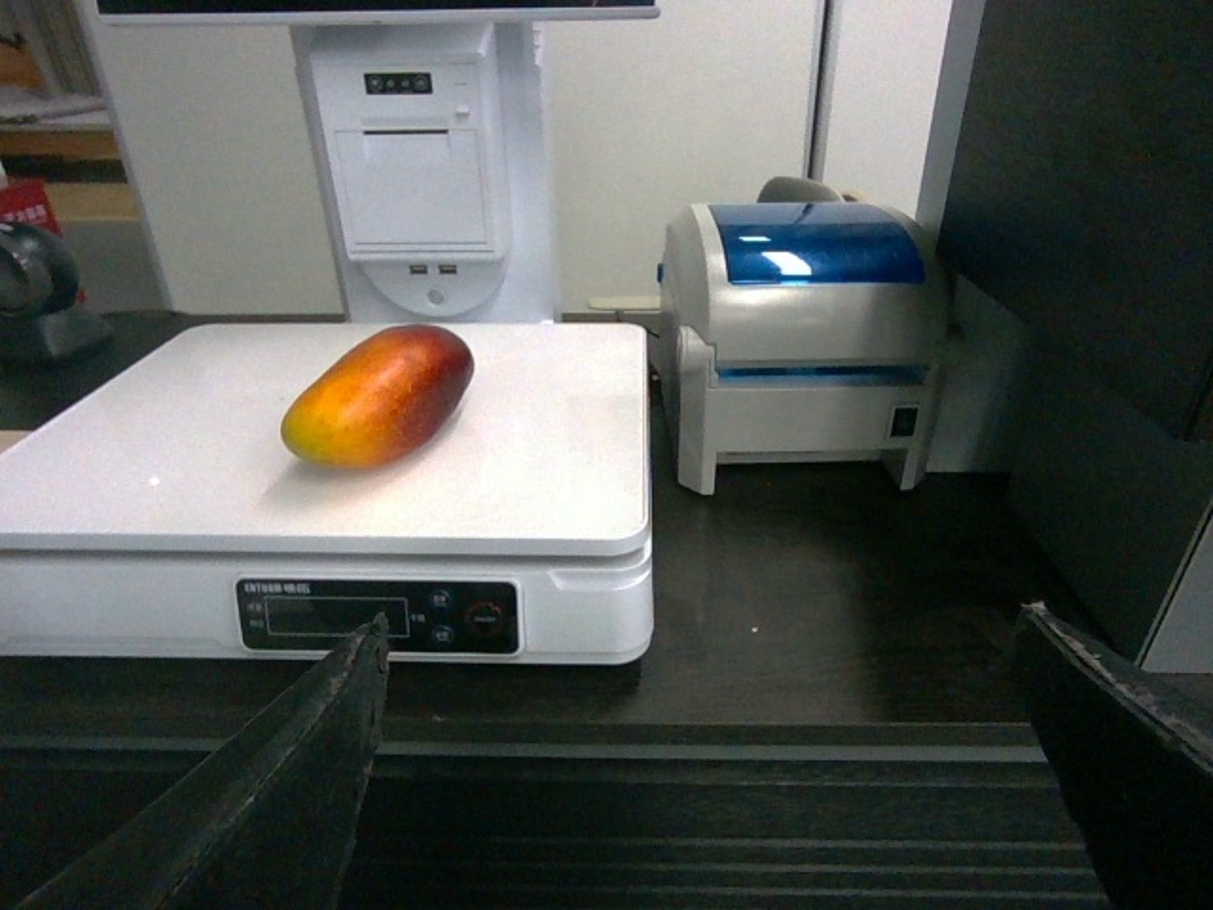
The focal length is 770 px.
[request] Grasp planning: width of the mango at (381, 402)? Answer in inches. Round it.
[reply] 2 in
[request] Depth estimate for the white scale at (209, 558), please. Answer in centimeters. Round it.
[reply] 35 cm
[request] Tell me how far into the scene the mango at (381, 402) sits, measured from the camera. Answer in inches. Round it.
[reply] 15 in
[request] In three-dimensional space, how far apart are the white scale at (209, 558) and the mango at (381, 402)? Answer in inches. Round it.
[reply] 4 in
